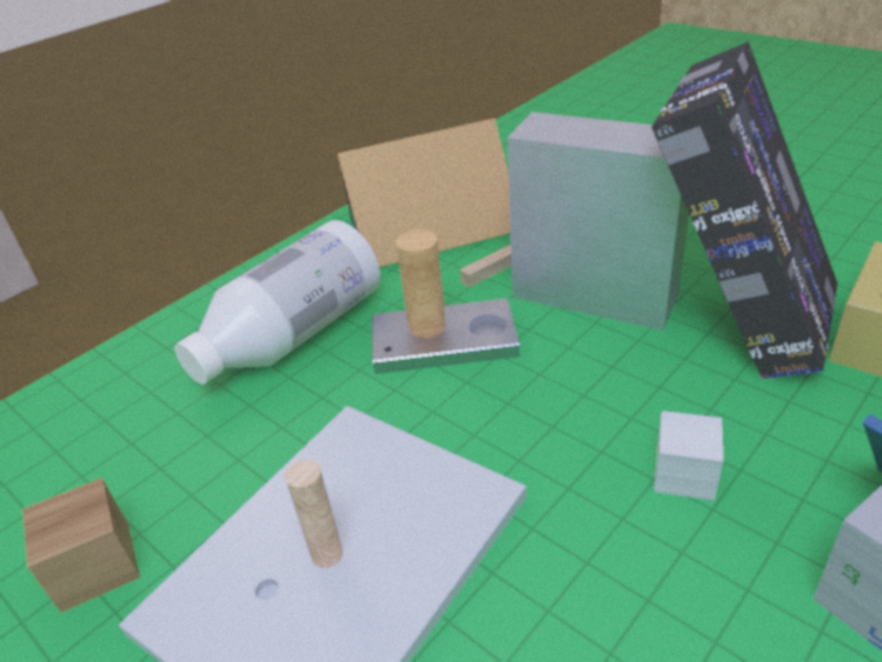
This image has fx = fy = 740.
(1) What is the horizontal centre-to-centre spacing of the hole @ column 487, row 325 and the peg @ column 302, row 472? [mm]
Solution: 195 mm
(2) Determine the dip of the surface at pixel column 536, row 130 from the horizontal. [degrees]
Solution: 0 degrees
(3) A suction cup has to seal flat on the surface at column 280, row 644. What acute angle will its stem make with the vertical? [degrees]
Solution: 0 degrees
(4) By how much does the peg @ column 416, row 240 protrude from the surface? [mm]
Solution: 68 mm
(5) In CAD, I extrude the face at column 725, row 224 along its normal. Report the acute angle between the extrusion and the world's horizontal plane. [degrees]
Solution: 0 degrees
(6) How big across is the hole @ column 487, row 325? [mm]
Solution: 26 mm
